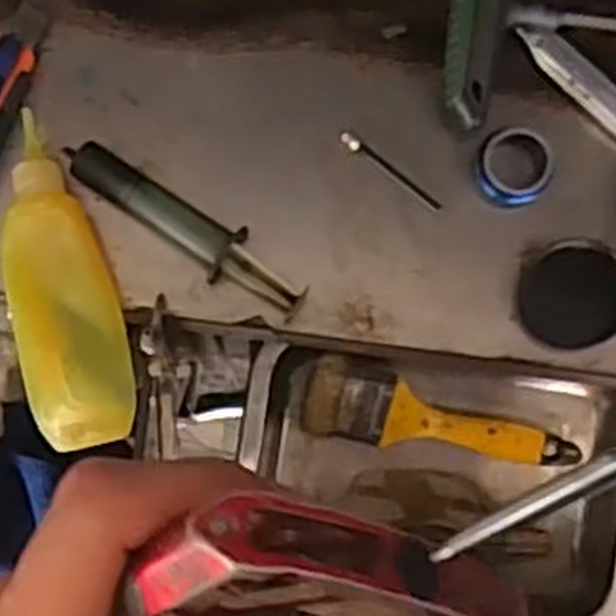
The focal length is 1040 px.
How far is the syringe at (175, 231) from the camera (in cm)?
55.3
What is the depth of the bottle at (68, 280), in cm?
55.2
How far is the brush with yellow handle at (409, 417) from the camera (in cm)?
69.4
